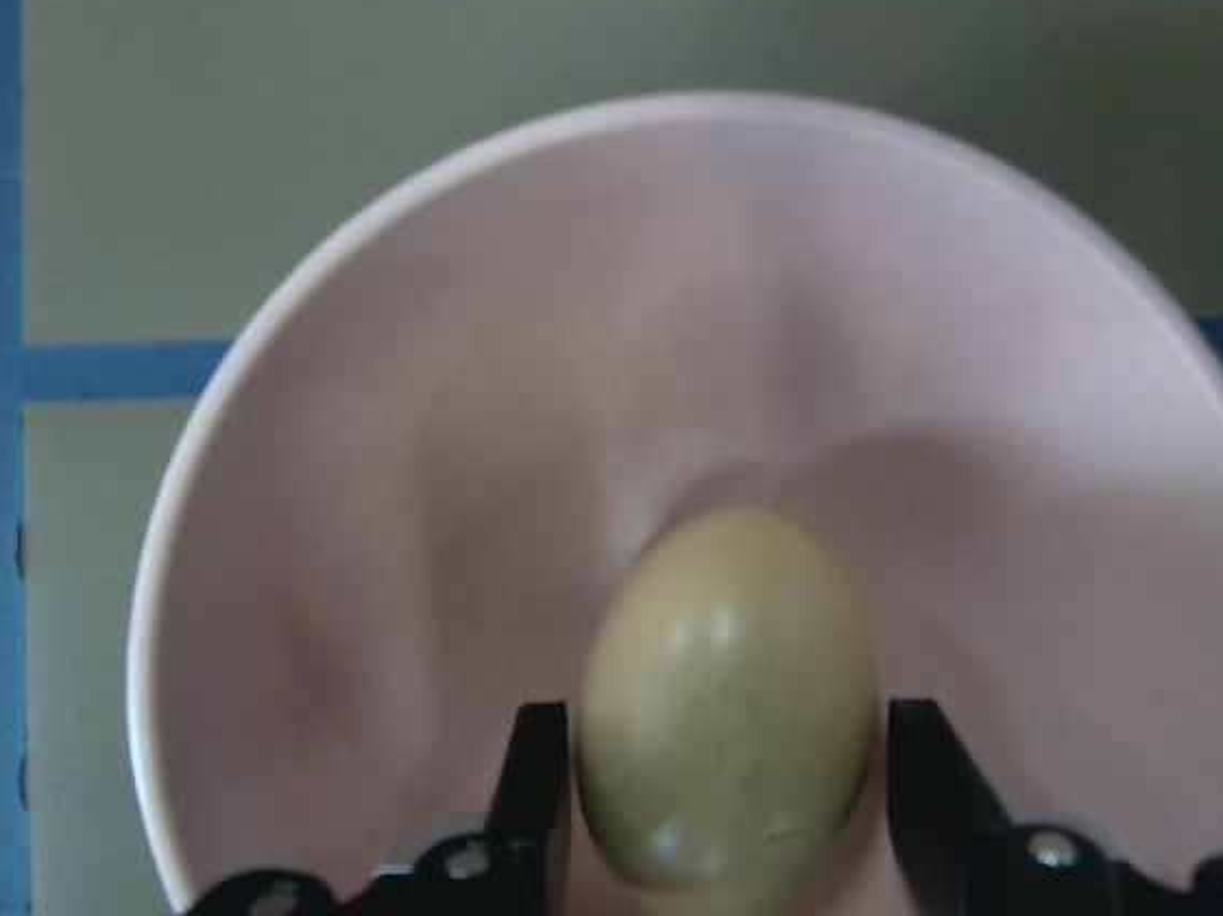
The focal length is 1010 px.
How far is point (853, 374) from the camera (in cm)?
15.3
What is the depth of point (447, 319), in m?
0.137
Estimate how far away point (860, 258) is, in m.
0.136
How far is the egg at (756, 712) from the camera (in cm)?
14.6
